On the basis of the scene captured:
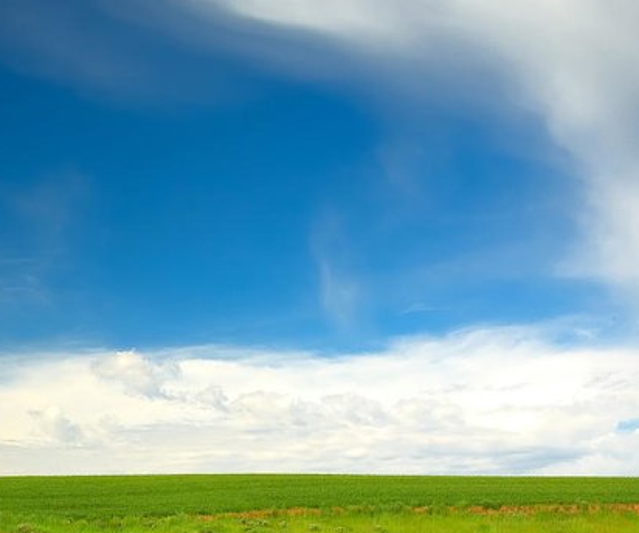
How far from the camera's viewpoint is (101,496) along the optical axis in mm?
59130

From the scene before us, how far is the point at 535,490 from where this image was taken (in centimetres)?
6228

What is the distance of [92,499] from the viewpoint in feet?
189

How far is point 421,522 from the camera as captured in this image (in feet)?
164

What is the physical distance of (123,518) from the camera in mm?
50155

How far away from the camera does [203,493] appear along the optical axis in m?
60.1

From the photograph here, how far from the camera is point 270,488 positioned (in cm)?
6337

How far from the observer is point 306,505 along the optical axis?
178ft
